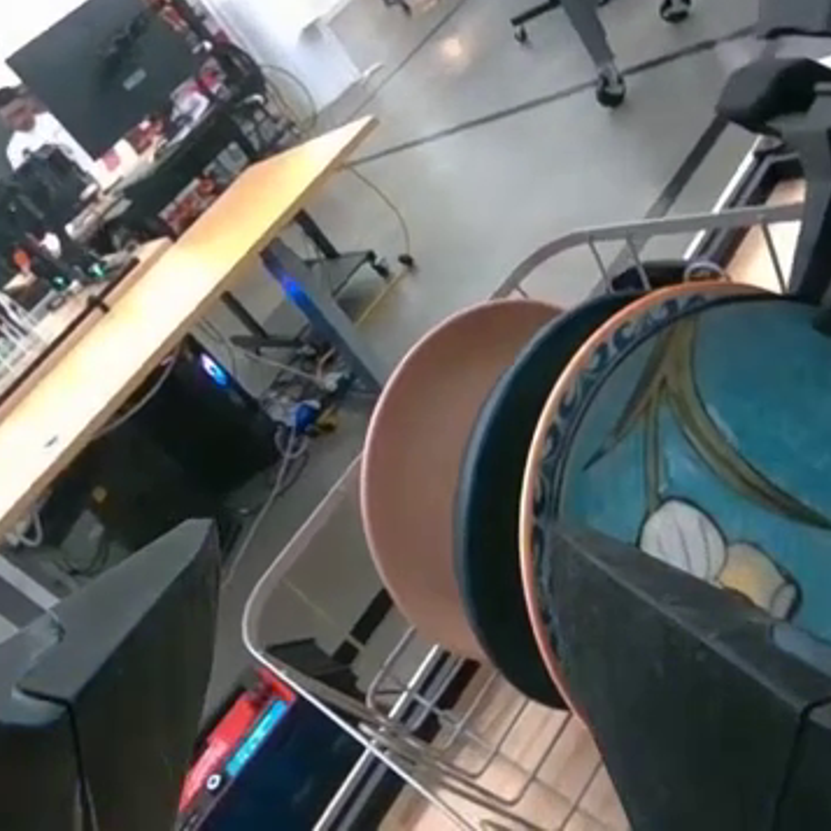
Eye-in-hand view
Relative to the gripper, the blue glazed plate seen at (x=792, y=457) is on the right.
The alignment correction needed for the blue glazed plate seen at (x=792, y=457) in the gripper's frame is 18 cm to the right and 6 cm down.
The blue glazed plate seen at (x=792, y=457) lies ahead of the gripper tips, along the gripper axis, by 19 cm.
